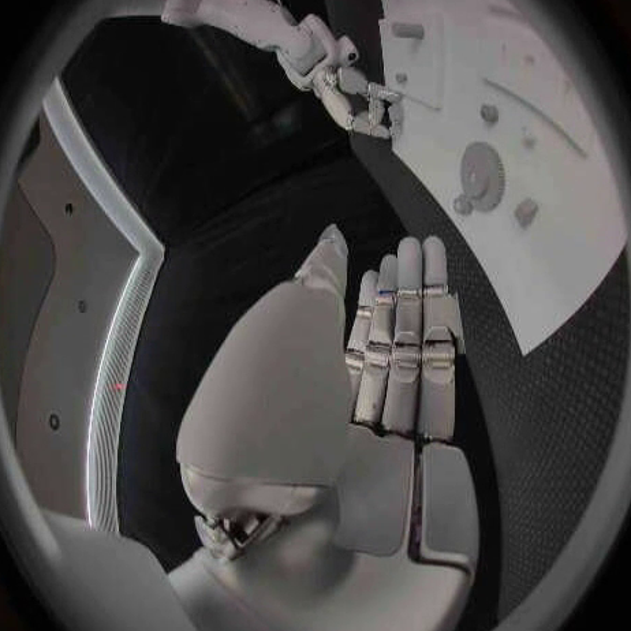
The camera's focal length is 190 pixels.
- distance the spot at [182, 239] and the spot at [243, 145]
In mm, please.
- 861 millimeters.
- Does the spot at [182, 239] appear deeper in the image than the spot at [226, 331]? Reply YES or NO.
- YES.
- Say the depth of the spot at [469, 353]. In mm, please.
- 247 millimeters.
- distance from camera to the spot at [198, 170]? In mm, please.
- 1065 millimeters.
- The spot at [485, 351] vs the spot at [157, 288], which is nearer the lens?
- The spot at [485, 351].
